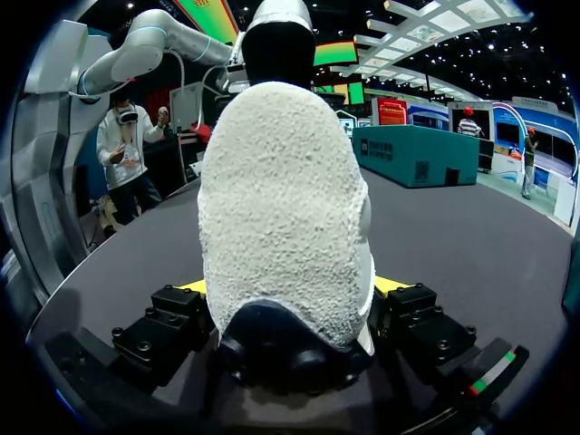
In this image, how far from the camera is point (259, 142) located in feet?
0.183

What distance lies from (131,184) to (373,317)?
5.081 ft

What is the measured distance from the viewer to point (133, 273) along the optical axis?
0.160 meters

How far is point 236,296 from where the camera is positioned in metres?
0.055

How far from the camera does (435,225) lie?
0.212 m

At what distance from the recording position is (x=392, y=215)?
10.15 inches

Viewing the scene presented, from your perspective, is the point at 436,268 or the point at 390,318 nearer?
the point at 390,318

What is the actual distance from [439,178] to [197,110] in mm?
5218

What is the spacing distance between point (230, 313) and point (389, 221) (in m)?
0.241

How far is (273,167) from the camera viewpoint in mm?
55

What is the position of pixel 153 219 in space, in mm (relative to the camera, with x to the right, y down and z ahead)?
(-284, 21, 319)

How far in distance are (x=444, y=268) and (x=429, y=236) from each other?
65 mm

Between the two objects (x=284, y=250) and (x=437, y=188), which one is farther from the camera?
(x=437, y=188)

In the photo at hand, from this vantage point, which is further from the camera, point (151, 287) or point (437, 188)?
point (437, 188)

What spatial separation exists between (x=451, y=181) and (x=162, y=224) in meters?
0.661

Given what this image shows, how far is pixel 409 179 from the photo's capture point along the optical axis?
0.367m

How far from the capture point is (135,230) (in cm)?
27.4

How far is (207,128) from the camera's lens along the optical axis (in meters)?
2.168

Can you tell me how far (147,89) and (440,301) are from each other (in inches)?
241.82

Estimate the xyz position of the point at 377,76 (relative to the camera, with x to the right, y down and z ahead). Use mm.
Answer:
(3338, -5188, 5644)

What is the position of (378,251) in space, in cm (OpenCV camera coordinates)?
(8.9, 4.3, 18.1)

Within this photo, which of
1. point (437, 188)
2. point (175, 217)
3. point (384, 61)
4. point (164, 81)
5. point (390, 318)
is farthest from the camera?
point (384, 61)

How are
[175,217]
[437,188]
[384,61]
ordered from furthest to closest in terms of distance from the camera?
[384,61] > [437,188] > [175,217]
